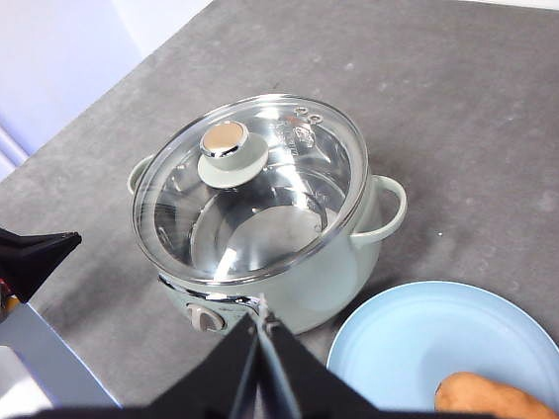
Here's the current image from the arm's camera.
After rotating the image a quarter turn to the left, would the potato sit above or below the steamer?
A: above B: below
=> A: above
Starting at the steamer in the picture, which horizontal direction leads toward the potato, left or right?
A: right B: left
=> A: right
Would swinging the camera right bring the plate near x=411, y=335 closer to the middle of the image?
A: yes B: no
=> A: yes
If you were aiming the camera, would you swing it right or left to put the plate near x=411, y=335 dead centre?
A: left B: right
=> B: right
